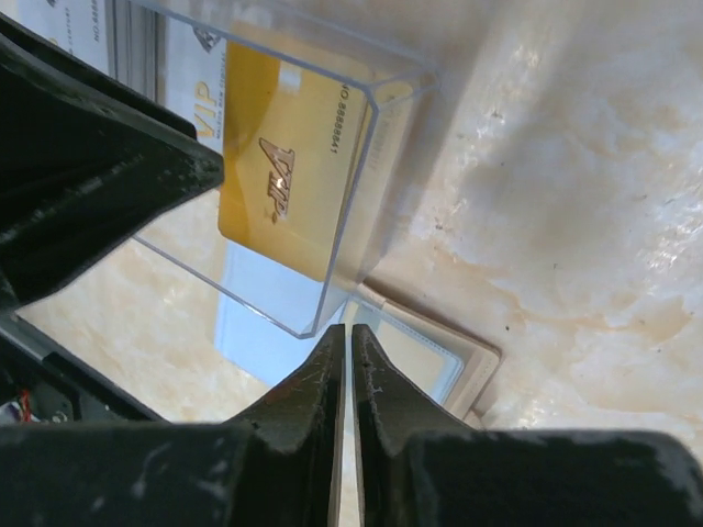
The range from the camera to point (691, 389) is 0.181 m.
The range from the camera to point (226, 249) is 0.266 m.
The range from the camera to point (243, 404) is 0.328 m.
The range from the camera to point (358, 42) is 0.182 m.
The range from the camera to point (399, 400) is 0.087 m.
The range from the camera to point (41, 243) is 0.131 m.
